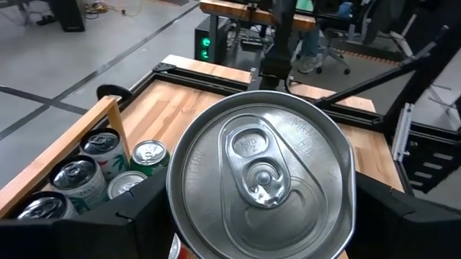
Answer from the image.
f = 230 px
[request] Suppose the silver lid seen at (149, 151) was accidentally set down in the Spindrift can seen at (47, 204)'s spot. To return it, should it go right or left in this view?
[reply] Right
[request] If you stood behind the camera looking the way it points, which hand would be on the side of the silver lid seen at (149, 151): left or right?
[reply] Left
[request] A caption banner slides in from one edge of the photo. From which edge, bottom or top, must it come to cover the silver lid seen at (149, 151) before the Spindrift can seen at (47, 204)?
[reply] Top
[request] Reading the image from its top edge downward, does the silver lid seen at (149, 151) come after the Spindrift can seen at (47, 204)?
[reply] No
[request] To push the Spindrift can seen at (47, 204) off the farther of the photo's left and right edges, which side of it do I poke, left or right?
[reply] Left
